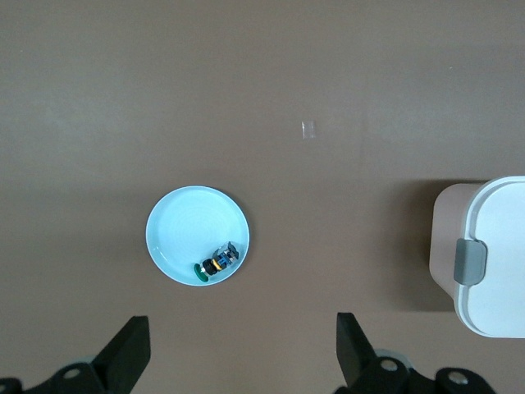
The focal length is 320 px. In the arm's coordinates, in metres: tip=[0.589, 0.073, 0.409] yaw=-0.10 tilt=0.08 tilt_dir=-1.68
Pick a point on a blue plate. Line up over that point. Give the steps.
Blue plate: pixel (194, 219)
Where the gripper would land: (259, 197)
Error right in the picture ≈ -0.121 m
Error up in the picture ≈ -0.039 m
Picture right, in the arm's axes = (cos(yaw), sin(yaw)) = (cos(-0.10), sin(-0.10)) = (0.995, -0.100)
Picture up, in the arm's axes = (-sin(yaw), cos(yaw)) = (0.100, 0.995)
Move = error right * picture right + error up * picture up = -0.121 * (0.995, -0.100) + (-0.039) * (0.100, 0.995) = (-0.124, -0.027) m
Goal = tip + move = (0.589, 0.073) + (-0.124, -0.027) = (0.465, 0.046) m
Distance to move = sqrt((-0.124)^2 + (-0.027)^2) = 0.127 m
Lined up before the move (within 0.02 m)? 0.127 >= 0.02, so no
